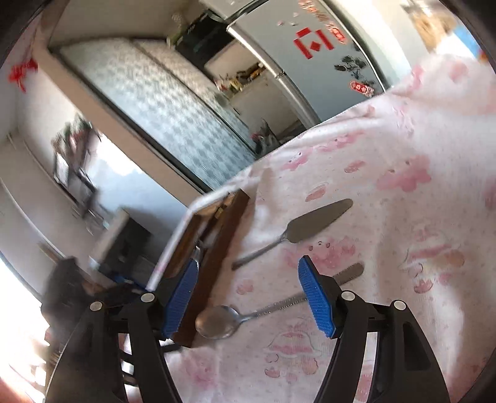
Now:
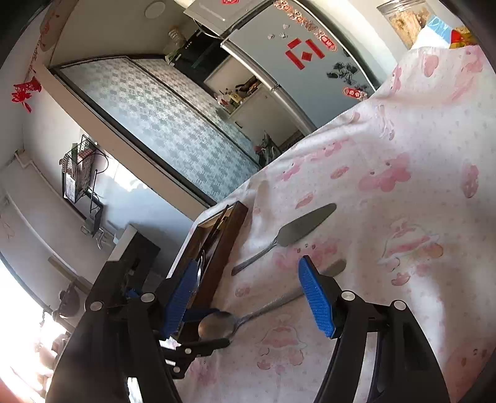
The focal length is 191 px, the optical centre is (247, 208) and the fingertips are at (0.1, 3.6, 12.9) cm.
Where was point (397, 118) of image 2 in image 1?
[418, 118]
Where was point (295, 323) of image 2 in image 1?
[308, 328]
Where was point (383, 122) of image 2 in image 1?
[401, 120]
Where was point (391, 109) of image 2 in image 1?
[413, 107]
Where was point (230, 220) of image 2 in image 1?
[229, 209]
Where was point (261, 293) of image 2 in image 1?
[266, 292]
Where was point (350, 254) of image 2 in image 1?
[370, 256]
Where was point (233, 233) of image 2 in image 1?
[233, 224]
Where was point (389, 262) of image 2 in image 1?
[412, 268]
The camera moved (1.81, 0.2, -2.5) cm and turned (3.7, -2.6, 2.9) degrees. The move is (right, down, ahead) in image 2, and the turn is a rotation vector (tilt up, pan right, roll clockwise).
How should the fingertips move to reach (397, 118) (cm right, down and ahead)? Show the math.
Same point in image 1: (418, 118)
Lens distortion: too large to triangulate
Depth by eye ≈ 13.8 cm
Right of the camera ≈ 15.9 cm
Down from the camera ≈ -9.6 cm
From the fingertips = (right, down, depth) − fingertips = (15.9, -9.6, 13.8) − (0.1, 3.6, 12.9) = (15.8, -13.2, 0.9) cm
Would the fingertips close on that exact spot? no
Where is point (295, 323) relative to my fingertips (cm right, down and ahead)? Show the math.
Same point in image 1: (308, 328)
Lens distortion: too large to triangulate
Depth by eye ≈ 14.4 cm
Right of the camera ≈ 4.3 cm
Down from the camera ≈ 10.2 cm
From the fingertips = (right, down, depth) − fingertips = (4.3, 10.2, 14.4) − (0.1, 3.6, 12.9) = (4.2, 6.6, 1.5) cm
Would the fingertips close on that exact spot? no
